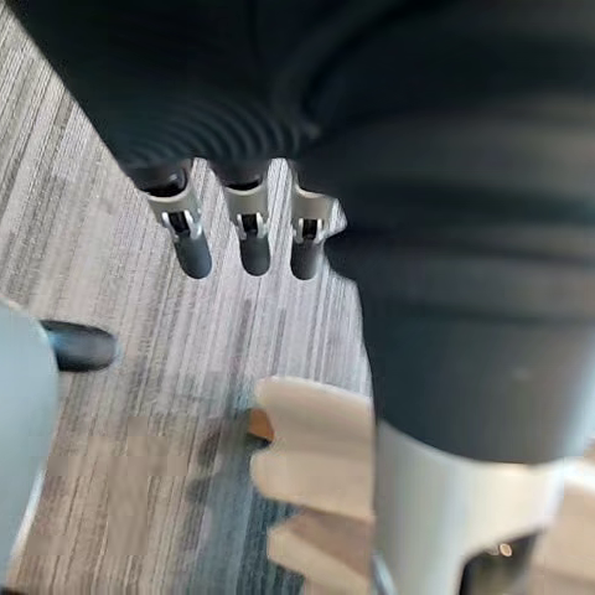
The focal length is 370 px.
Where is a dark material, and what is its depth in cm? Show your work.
Position in the image: (83, 347)
Edges: (79, 325), (79, 371)
Apparent span = 371 - 325 = 46 px
Actual span ≈ 6.3 cm
Depth = focal length * actual span / apparent span = 370 * 6.3 / 46 = 50.7 cm
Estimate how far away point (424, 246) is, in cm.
5.8
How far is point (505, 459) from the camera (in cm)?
6.5
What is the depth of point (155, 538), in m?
0.55
